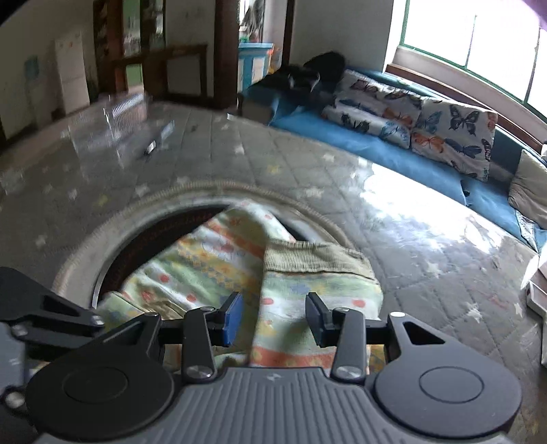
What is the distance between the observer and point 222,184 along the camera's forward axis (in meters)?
0.323

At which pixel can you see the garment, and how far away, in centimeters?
(212, 266), 22.6 centimeters

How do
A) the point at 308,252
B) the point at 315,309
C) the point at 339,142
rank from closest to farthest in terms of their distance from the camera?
the point at 315,309
the point at 308,252
the point at 339,142

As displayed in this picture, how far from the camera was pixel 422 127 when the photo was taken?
131.0cm

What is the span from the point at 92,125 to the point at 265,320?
476 mm

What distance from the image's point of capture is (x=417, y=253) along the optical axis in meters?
0.260

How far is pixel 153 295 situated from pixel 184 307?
0.030 meters

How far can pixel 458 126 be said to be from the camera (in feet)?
3.842

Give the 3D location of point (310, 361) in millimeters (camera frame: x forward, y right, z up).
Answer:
(143, 24, -76)

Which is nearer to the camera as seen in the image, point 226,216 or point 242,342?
point 242,342

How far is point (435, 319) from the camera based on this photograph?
0.199 m

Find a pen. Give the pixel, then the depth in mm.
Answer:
(157, 140), 410 mm

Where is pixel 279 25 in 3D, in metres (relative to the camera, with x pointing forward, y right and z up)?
(3.056, 0.119, 3.464)

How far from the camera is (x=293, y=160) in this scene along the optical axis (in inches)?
14.98

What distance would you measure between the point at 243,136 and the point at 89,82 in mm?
4905

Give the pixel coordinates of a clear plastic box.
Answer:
(126, 106)

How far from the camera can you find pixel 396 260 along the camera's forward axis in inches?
9.86

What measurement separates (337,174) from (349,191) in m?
0.043

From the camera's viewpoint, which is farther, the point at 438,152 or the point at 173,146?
the point at 438,152

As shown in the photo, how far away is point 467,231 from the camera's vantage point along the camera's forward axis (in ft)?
0.978
